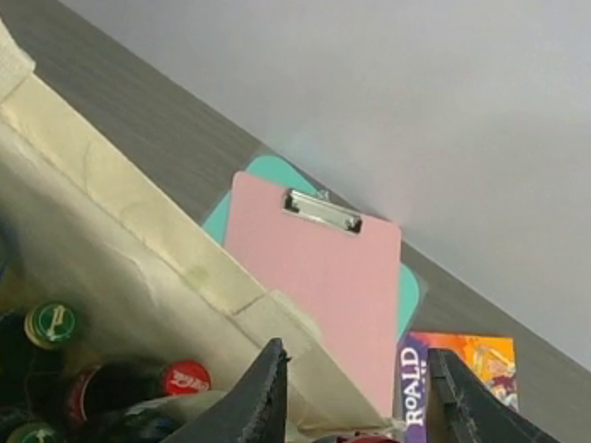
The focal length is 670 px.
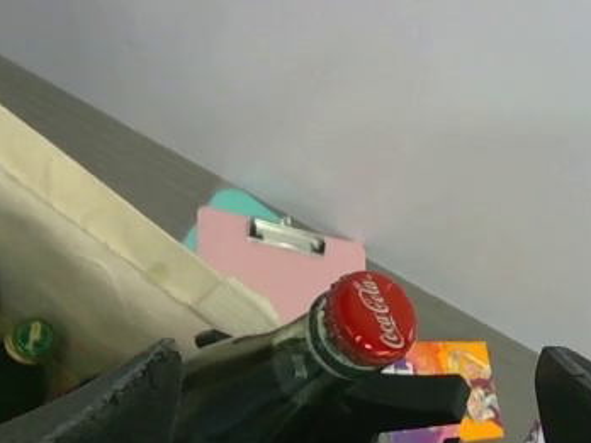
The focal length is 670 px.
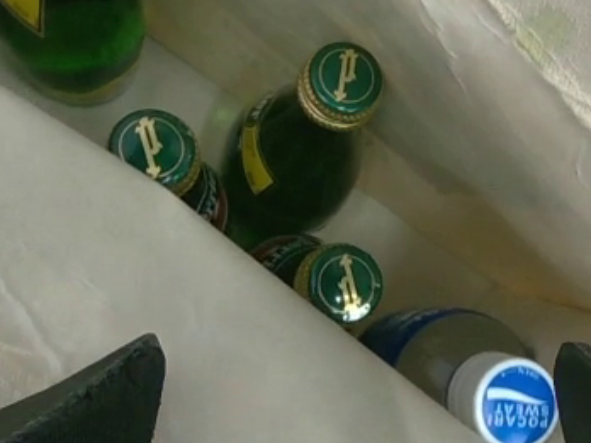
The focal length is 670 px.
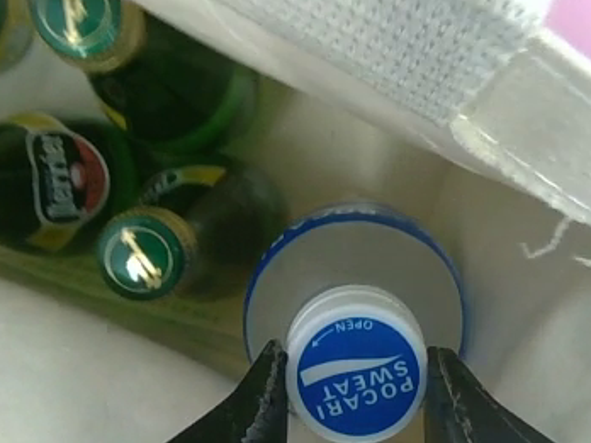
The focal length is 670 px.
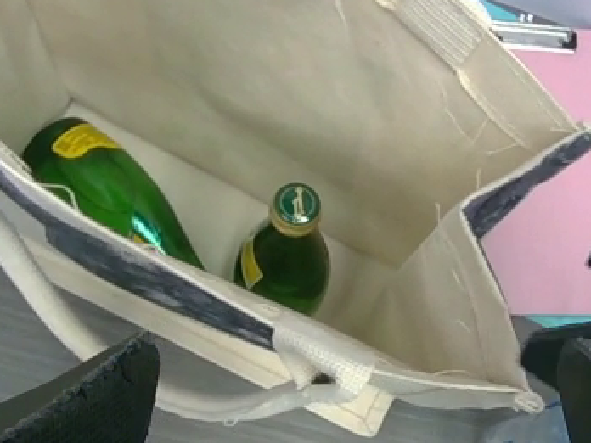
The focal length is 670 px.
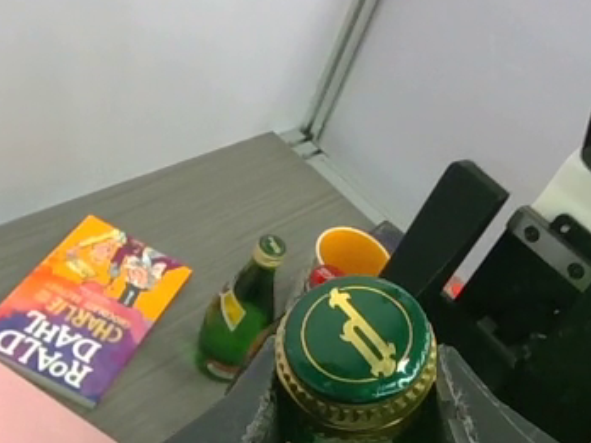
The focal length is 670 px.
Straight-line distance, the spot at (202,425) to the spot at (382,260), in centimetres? ~64.4 centimetres
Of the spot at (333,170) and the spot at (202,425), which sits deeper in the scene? The spot at (333,170) is deeper.
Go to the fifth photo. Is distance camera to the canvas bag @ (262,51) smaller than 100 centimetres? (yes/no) Yes.
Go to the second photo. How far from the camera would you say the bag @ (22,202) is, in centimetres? The bag @ (22,202) sits about 37.2 centimetres away.
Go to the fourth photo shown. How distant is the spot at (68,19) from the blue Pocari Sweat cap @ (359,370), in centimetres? About 13.2 centimetres, straight-line.
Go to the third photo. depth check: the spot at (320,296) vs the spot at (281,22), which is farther Probably the spot at (281,22).
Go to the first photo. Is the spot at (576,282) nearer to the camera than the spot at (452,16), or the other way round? The spot at (452,16).
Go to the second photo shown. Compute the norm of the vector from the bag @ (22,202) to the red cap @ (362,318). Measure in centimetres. Estimated: 25.1 centimetres.
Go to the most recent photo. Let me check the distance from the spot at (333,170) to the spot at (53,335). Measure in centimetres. It's about 52.3 centimetres.
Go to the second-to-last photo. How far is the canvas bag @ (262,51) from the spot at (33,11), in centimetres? Roughly 18.2 centimetres in a straight line.
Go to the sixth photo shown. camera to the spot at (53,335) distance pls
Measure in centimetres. Depth: 65.8 centimetres.
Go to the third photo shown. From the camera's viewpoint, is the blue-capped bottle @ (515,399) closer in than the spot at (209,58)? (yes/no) Yes.
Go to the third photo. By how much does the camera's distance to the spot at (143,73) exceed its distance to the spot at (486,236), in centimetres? Around 6.0 centimetres deeper.
